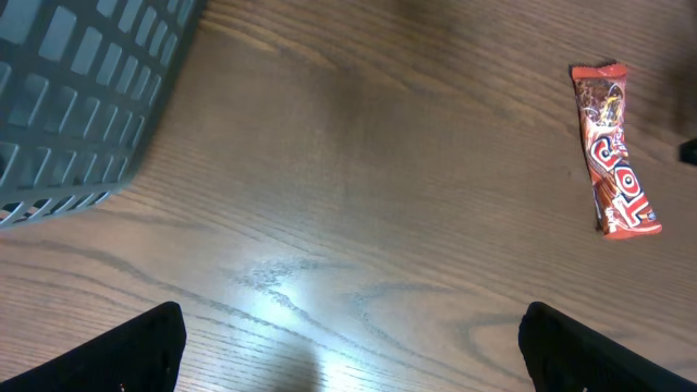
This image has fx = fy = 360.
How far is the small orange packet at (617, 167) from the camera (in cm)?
37.0
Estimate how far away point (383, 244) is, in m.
0.355
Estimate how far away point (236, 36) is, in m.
0.341
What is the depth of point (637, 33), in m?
0.366
